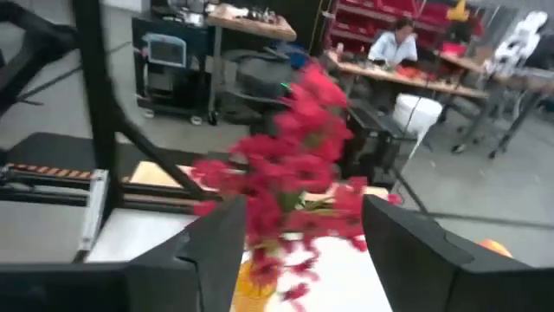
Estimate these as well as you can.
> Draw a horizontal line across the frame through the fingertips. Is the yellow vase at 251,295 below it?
Yes
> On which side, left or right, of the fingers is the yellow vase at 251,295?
Left
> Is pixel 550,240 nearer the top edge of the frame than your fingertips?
No
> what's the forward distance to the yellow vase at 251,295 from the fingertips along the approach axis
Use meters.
Around 0.235 meters
